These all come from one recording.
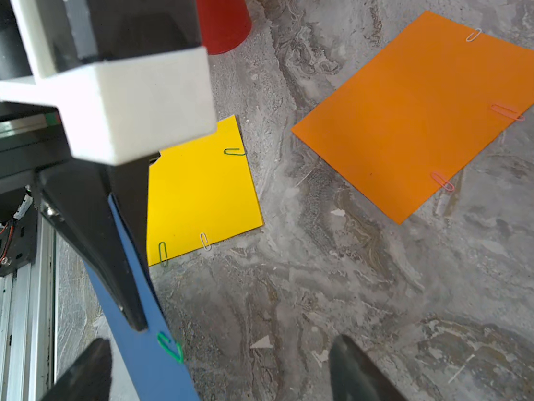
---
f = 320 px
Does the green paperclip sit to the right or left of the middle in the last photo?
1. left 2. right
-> 1
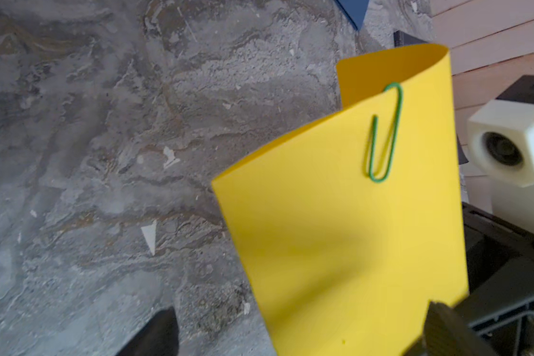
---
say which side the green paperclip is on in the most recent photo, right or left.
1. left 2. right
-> 2
